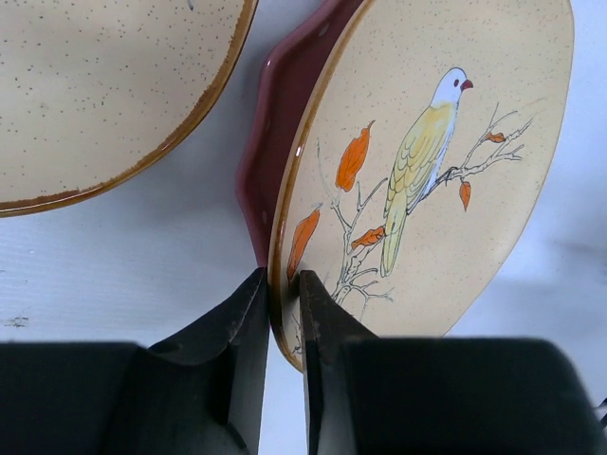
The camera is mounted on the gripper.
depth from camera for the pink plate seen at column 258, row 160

175 mm

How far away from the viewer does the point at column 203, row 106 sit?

125 mm

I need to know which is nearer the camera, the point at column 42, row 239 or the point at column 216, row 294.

the point at column 42, row 239

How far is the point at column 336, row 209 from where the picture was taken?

148 mm

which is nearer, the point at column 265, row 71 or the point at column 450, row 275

the point at column 265, row 71

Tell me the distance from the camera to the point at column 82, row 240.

162 mm

